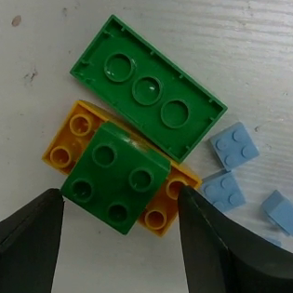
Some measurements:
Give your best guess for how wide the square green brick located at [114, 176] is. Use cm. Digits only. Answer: 3.1
